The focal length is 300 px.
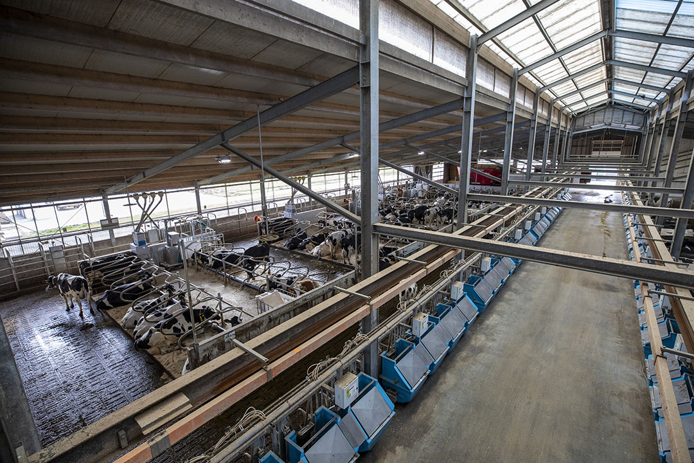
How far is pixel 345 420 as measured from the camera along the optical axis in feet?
12.4

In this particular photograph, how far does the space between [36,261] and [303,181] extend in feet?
41.0

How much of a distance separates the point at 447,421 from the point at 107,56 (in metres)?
6.22

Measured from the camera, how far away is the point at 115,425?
1972 mm

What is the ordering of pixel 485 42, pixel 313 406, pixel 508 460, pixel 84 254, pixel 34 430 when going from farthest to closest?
pixel 84 254 → pixel 485 42 → pixel 313 406 → pixel 508 460 → pixel 34 430

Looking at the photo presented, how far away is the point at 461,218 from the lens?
7074mm

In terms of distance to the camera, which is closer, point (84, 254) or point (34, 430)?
point (34, 430)

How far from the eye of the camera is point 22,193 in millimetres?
8438

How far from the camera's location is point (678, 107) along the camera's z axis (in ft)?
33.1

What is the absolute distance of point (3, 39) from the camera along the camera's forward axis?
8.47 feet

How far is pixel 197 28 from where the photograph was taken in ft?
9.84

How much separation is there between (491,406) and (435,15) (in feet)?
20.9

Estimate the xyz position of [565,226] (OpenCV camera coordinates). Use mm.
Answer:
(10773, -238, 14828)

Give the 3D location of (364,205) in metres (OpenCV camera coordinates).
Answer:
(0.24, -0.37, 4.22)

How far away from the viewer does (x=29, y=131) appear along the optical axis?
14.9 feet

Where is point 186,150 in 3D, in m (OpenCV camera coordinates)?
(-3.78, -1.89, 7.05)

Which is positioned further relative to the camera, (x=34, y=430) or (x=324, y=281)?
(x=324, y=281)

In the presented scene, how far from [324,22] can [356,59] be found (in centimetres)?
59

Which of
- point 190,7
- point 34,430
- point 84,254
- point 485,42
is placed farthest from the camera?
point 84,254

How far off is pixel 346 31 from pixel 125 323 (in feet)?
24.3

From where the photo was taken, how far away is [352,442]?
3.68 metres

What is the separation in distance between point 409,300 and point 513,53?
7.30 metres

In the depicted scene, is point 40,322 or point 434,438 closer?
point 434,438
